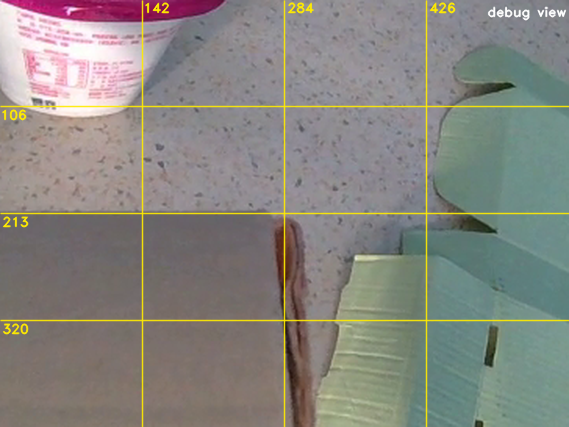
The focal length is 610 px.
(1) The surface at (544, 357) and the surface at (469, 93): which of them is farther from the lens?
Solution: the surface at (469, 93)
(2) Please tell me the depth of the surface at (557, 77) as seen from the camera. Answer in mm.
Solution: 425 mm
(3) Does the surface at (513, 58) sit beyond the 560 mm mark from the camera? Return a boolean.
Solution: false
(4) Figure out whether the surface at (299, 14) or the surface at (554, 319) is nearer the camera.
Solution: the surface at (554, 319)
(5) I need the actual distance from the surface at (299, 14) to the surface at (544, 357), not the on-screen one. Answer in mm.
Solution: 225 mm
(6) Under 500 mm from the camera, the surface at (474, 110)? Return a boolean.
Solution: true
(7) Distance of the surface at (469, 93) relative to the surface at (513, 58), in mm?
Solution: 41 mm
